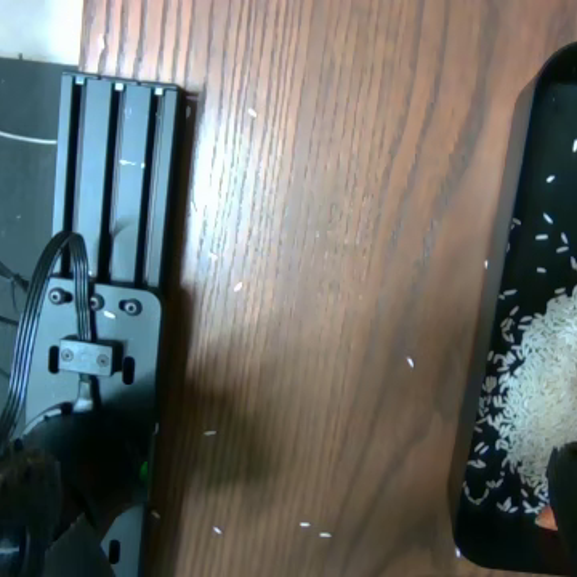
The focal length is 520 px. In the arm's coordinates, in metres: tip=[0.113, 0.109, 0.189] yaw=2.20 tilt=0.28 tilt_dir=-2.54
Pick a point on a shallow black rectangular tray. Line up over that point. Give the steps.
Shallow black rectangular tray: at (524, 241)
Spot straight below the gripper: (301, 286)
Offset right in the image: about 0.122 m
Offset up in the image: about 0.027 m
Image right, in the arm's axes = (cos(yaw), sin(yaw)) = (cos(2.20), sin(2.20)) = (-0.589, 0.808)
Image up, in the arm's axes = (-sin(yaw), cos(yaw)) = (-0.808, -0.589)
Move = offset right * image right + offset up * image up = 0.122 * (-0.589, 0.808) + 0.027 * (-0.808, -0.589) = (-0.094, 0.083) m
Goal = tip + move = (0.113, 0.109) + (-0.094, 0.083) = (0.019, 0.192) m
Distance to move = sqrt((-0.094)^2 + 0.083^2) = 0.125 m
Lined up before moving (within 0.02 m)? 0.125 >= 0.02, so no
